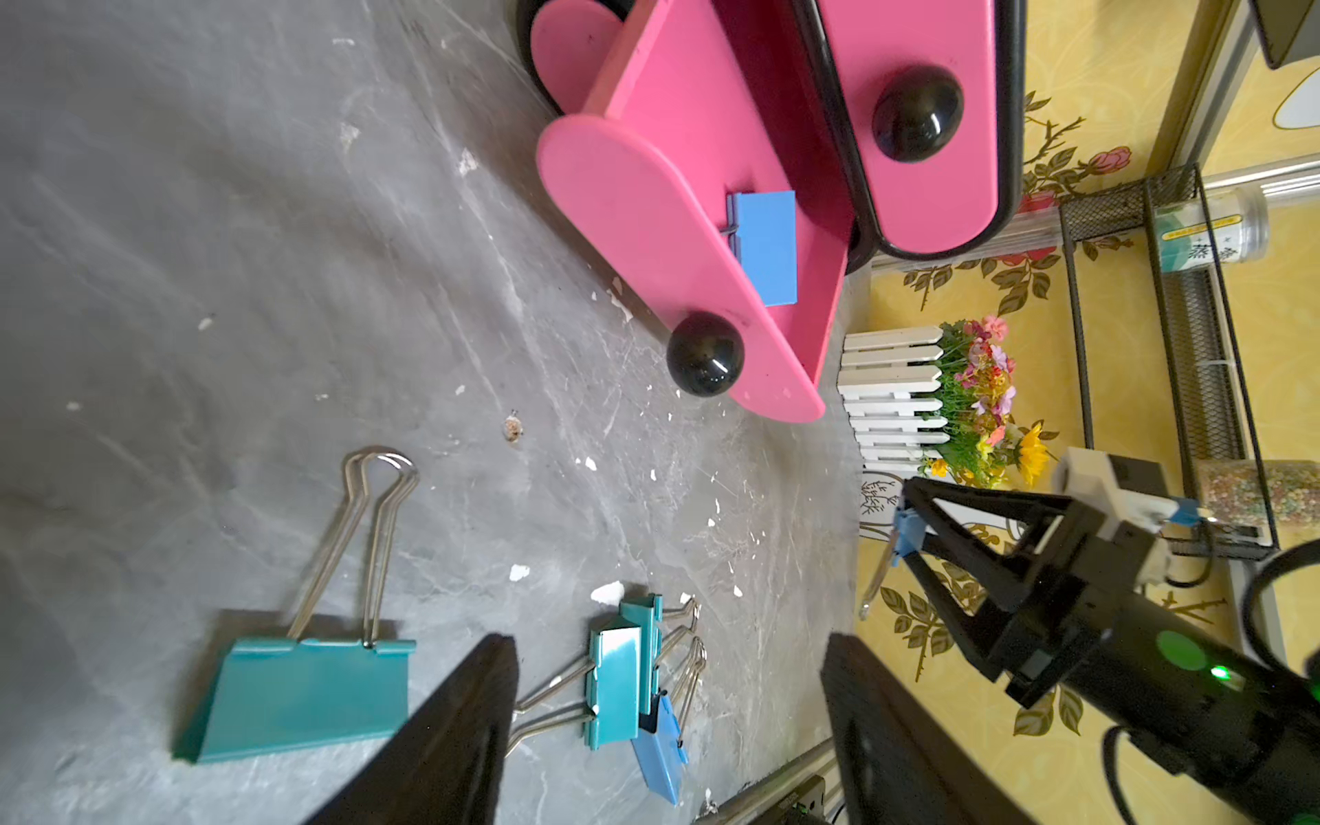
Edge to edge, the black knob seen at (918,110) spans 0.03m.
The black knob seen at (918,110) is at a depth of 0.17m.
